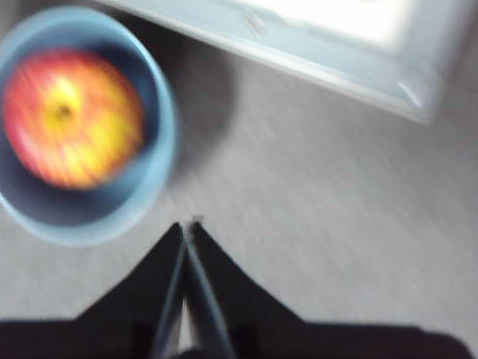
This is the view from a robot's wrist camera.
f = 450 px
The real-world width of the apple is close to 8.2 centimeters.
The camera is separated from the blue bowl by 25.2 centimeters.
